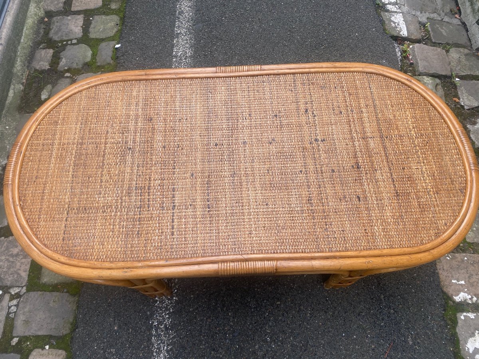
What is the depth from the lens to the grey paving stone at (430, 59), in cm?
260.2
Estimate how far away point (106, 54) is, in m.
2.600
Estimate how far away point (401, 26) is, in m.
2.756
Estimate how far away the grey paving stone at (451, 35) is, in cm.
274.2
